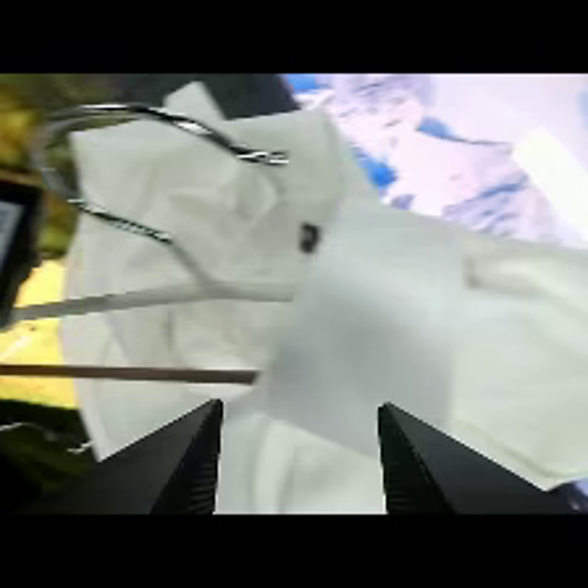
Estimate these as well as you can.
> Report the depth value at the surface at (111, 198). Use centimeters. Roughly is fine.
It's roughly 54cm from the lens.
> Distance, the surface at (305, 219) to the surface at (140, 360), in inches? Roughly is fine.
~8in
